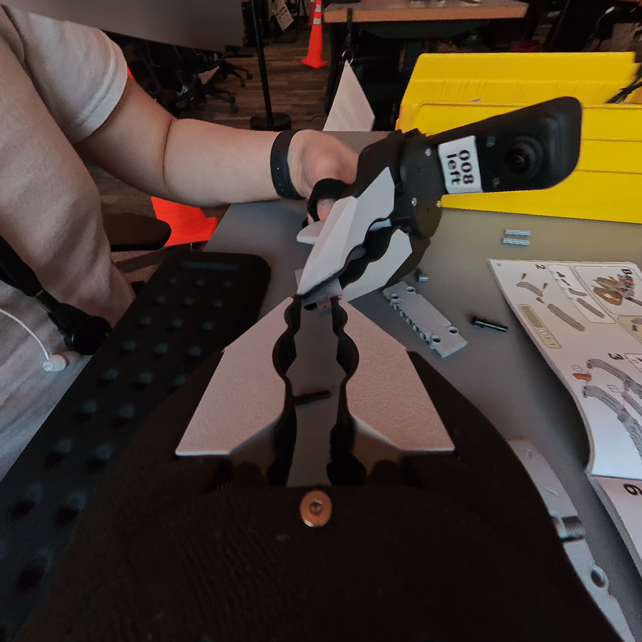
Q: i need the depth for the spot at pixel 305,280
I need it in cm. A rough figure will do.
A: 15 cm.
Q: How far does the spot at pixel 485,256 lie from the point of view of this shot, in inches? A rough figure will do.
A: 10 in.
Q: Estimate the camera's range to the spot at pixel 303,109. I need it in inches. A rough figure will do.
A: 109 in.
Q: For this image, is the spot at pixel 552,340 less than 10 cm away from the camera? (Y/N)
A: N.
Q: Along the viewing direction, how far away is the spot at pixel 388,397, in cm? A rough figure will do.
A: 8 cm.
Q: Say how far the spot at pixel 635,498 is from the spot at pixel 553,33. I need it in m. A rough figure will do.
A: 3.36 m.
